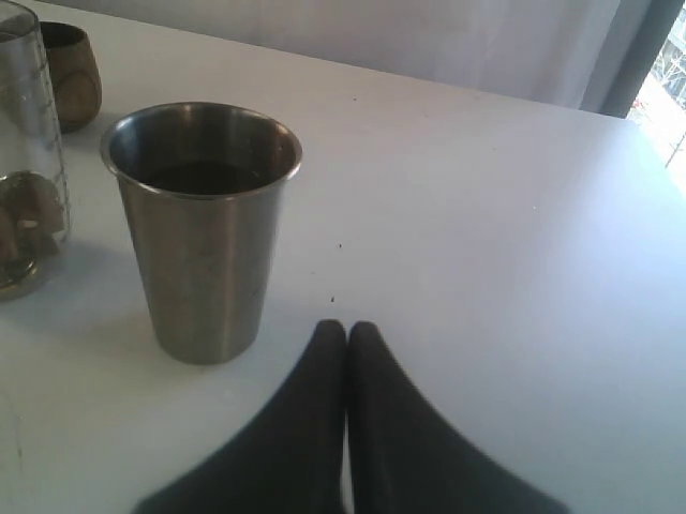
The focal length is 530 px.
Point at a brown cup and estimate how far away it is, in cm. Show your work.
Position in the image: (75, 75)
Opposite edges: (64, 24), (84, 126)
Span in the image = √((84 − 64)² + (126 − 24)²) = 104 px
Real span ≈ 8.8 cm
Depth = focal length × real span ÷ span in the image = 530 × 8.8 ÷ 104 = 44.8 cm
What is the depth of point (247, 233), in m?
0.237
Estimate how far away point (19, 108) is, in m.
0.261
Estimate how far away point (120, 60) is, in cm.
62.6
